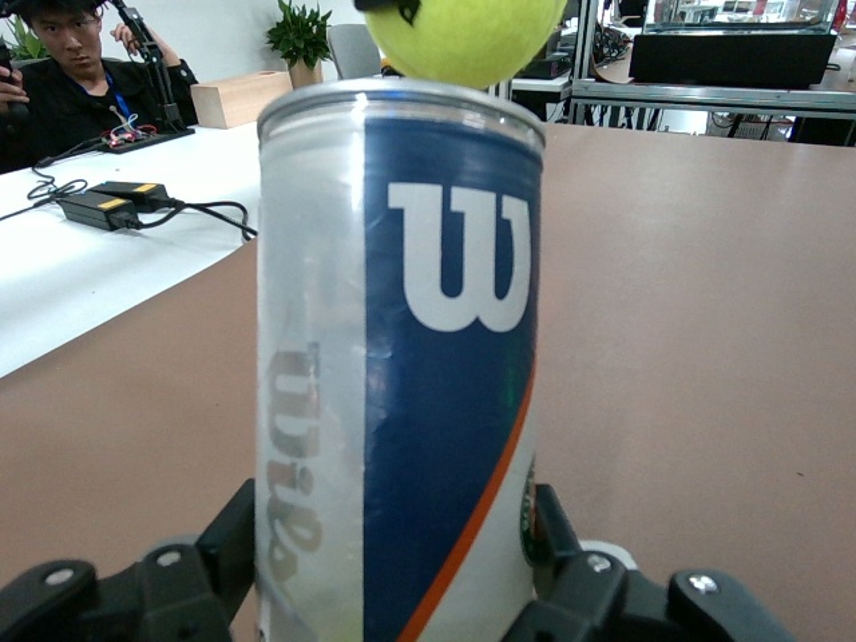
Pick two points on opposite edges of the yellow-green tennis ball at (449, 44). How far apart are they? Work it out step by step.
Real size ≈ 5.3 cm
Edge pixels: (376, 44), (543, 44)
Size in the image = 543 − 376 = 167 px
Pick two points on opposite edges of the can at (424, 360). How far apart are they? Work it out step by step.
Real size ≈ 6.3 cm
Edge pixels: (258, 359), (534, 361)
Size in the image = √((534 − 258)² + (361 − 359)²) = 276 px
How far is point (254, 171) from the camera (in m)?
0.917
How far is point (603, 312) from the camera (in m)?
0.474
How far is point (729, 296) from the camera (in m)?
0.490
